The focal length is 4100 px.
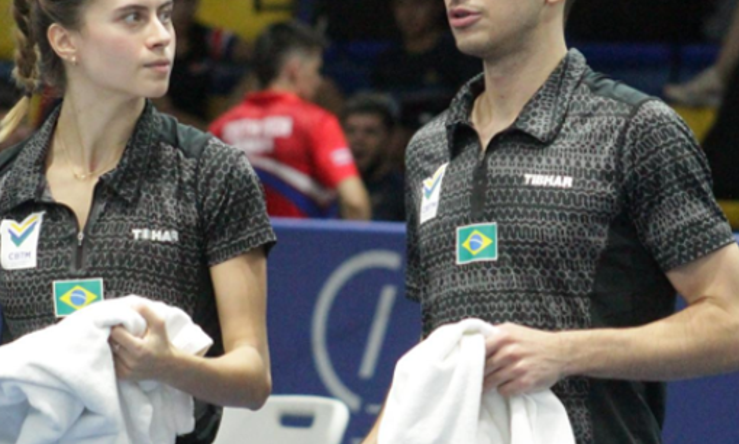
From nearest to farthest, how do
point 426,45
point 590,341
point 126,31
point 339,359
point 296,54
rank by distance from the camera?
point 590,341 → point 126,31 → point 339,359 → point 296,54 → point 426,45

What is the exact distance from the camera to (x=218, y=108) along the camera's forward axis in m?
18.3

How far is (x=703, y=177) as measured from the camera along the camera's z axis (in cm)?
521

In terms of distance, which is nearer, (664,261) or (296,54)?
(664,261)

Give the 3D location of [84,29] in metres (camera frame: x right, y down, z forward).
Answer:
(-0.42, -0.28, 5.97)

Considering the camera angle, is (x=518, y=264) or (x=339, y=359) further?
(x=339, y=359)

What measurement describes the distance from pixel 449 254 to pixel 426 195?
0.17 meters

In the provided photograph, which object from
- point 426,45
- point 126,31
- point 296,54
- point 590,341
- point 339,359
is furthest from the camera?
point 426,45

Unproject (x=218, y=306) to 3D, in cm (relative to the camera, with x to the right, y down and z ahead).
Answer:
(-22, 12, 594)

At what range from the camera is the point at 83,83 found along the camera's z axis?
6073 millimetres

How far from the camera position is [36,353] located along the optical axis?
542 cm

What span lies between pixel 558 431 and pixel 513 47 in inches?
23.1

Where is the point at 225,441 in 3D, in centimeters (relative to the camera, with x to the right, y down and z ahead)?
(-38, 58, 1075)

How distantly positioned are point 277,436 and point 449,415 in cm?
559

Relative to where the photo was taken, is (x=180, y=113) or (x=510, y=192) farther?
(x=180, y=113)

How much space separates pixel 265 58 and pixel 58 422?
9.18m

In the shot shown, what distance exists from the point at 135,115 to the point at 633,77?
38.1 ft

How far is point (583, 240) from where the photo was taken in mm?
5231

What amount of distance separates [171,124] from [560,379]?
3.76ft

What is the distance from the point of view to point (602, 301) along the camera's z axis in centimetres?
527

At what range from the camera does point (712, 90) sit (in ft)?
54.1

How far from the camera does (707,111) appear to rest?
16.7 m

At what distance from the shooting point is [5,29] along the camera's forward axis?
1995cm
